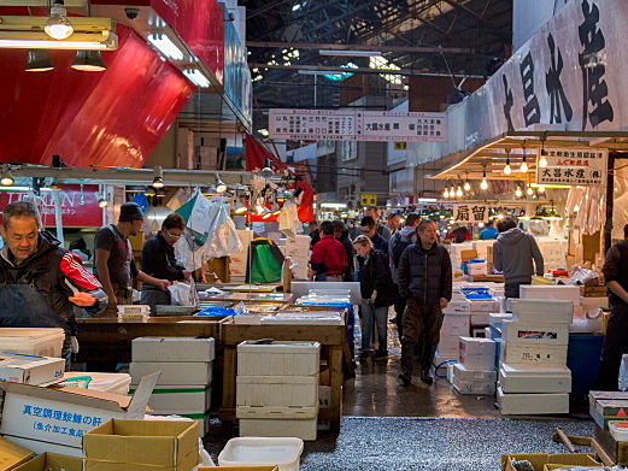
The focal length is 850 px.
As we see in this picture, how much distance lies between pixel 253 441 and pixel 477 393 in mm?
5363

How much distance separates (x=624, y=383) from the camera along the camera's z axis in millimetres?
7661

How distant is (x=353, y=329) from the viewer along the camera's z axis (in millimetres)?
11623

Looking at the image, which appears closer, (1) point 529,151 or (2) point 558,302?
(2) point 558,302

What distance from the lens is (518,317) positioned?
28.6 feet

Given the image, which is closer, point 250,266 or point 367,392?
point 367,392

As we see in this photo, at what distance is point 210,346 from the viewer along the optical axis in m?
7.62

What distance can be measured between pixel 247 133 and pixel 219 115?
2.72m

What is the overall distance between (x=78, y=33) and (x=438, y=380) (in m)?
7.56

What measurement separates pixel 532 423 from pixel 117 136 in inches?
244

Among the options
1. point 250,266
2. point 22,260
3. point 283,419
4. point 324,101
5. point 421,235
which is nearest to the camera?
point 22,260

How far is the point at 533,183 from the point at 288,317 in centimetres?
525

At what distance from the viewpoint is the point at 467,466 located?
6776 millimetres

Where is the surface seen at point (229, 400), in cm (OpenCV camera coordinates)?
(-77, 153, 793)

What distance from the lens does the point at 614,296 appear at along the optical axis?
847 centimetres

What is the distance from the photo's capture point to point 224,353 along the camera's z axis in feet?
26.2

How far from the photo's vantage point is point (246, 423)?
24.9 feet

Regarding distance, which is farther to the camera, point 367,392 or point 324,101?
point 324,101

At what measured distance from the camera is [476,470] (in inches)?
263

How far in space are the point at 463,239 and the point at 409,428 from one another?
13.2 meters

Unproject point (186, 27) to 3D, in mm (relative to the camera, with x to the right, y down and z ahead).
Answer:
(-1342, -2225, 9477)

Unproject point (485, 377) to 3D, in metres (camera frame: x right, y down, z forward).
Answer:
(1.98, 1.65, 9.65)

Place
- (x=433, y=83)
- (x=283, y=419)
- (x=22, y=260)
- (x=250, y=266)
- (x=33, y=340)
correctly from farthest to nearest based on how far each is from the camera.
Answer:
(x=433, y=83), (x=250, y=266), (x=283, y=419), (x=22, y=260), (x=33, y=340)
